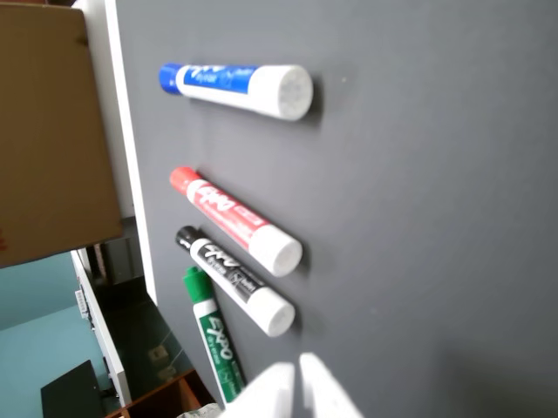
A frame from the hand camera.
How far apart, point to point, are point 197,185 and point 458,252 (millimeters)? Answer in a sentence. My estimate is 151 mm.
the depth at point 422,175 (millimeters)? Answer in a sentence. That's 92 mm.
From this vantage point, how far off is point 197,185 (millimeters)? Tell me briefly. 194 mm, roughly.
